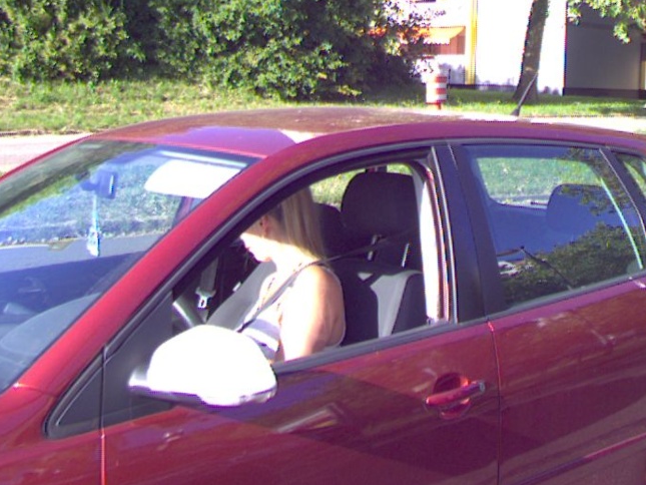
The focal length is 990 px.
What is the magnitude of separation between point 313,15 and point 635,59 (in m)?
29.7

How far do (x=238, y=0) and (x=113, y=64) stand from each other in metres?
2.98

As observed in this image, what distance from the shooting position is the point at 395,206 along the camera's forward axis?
407 cm

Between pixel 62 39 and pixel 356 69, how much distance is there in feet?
22.7

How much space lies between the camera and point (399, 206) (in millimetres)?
4097

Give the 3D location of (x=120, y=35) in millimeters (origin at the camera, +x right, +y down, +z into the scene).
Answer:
(-4229, -4150, 20504)

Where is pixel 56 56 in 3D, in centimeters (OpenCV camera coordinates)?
(-538, -361, 1990)

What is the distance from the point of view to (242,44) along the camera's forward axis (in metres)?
22.1

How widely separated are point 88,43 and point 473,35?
2979cm

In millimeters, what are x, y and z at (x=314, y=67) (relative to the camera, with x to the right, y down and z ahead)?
(-186, -3803, 22331)

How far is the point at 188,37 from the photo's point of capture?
21670 mm

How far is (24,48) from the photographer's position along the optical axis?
64.0 ft

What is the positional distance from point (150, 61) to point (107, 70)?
50.9 inches

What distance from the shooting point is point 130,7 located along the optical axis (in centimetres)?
2190

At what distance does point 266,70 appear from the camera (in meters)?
22.0

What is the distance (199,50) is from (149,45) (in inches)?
43.2

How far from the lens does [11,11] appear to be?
18.9 m

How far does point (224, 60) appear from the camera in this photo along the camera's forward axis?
21.8m
